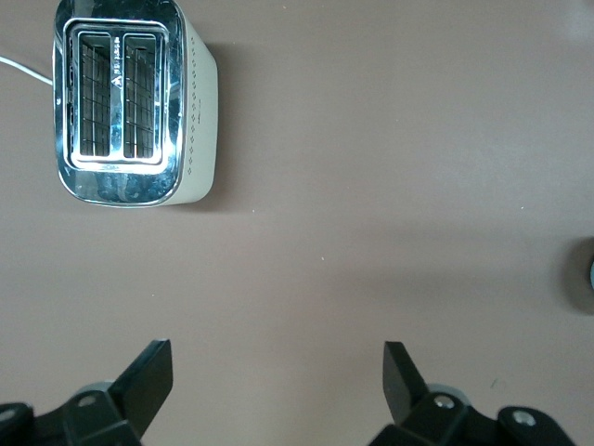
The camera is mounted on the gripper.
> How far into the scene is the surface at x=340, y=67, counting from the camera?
578mm.
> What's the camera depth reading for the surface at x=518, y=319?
612mm.
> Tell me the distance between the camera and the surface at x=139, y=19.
403mm.
